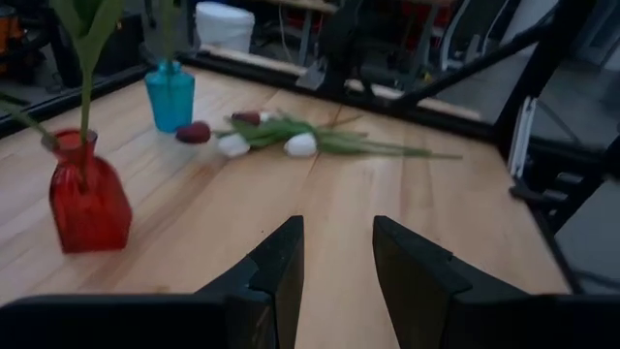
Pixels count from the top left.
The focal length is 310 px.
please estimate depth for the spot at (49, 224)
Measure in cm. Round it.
around 32cm
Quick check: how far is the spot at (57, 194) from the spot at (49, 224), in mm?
around 79mm
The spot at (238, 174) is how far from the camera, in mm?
around 435mm
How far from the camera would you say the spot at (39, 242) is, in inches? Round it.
around 12in
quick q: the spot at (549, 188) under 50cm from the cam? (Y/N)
N
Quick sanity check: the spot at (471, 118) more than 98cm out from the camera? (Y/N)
N
